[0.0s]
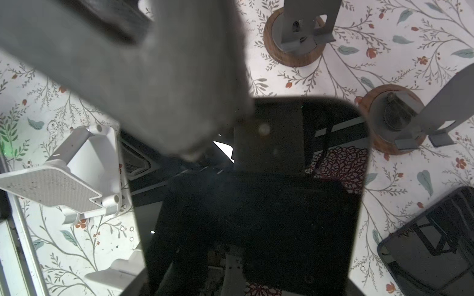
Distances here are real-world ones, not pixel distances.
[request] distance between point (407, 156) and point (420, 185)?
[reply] 3.9 centimeters
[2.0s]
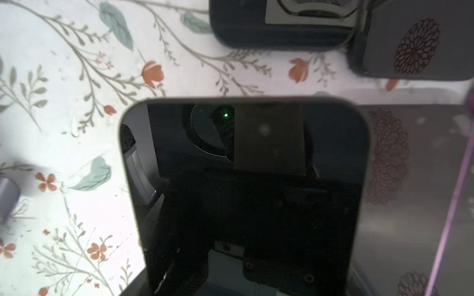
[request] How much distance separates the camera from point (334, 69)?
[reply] 10.9 centimeters
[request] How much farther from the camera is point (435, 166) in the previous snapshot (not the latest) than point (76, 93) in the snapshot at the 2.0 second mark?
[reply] 14.9 centimeters
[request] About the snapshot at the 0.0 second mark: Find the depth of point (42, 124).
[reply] 30.4 centimeters
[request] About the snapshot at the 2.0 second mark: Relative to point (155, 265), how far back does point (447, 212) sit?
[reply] 3.2 centimeters
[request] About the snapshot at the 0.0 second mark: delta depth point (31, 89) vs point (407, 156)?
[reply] 4.9 centimeters
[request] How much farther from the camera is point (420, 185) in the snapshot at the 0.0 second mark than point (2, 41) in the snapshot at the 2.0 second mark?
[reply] 15.0 centimeters
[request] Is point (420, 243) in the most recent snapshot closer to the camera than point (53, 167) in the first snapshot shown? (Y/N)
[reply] Y
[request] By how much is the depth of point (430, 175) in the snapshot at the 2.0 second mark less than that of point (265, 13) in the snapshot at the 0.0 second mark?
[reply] 20.8 centimeters
